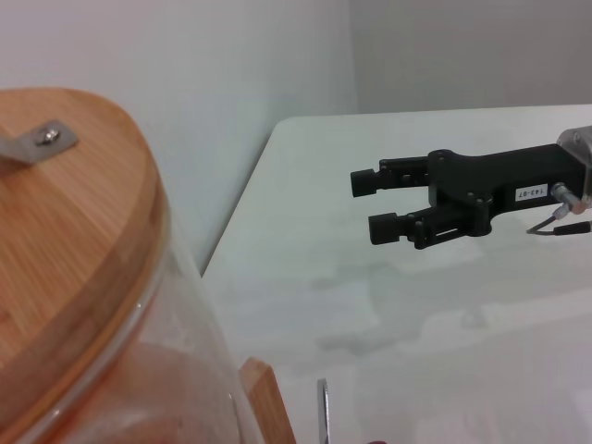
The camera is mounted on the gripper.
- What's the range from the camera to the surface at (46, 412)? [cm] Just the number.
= 10.5
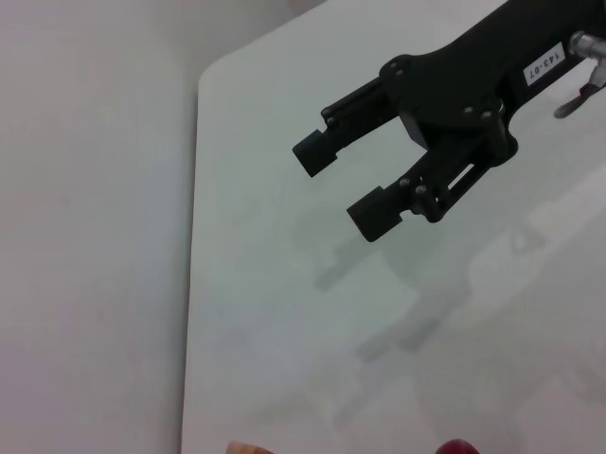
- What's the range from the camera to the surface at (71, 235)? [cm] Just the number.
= 41.3
